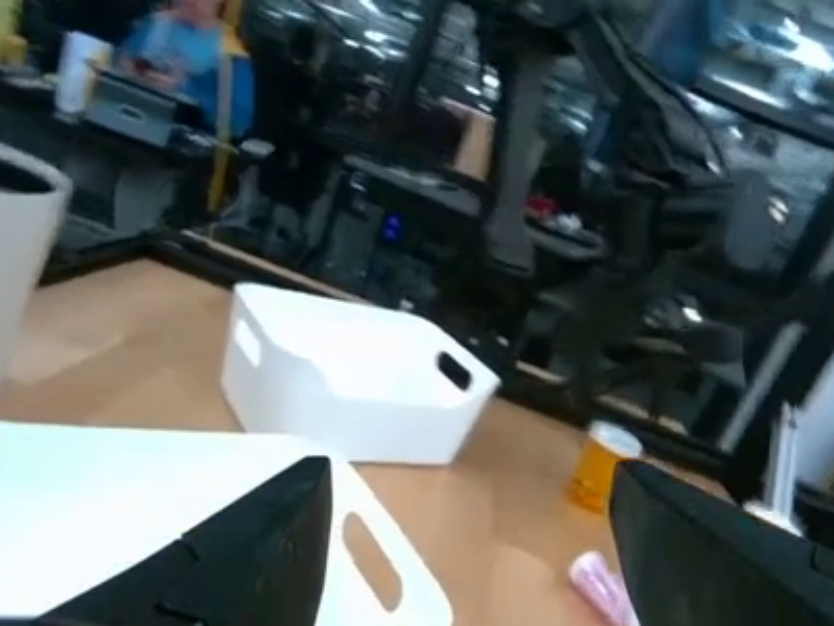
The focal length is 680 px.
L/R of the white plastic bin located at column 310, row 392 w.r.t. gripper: Left.
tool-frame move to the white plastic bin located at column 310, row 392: Left 79 mm; down 107 mm; forward 322 mm.
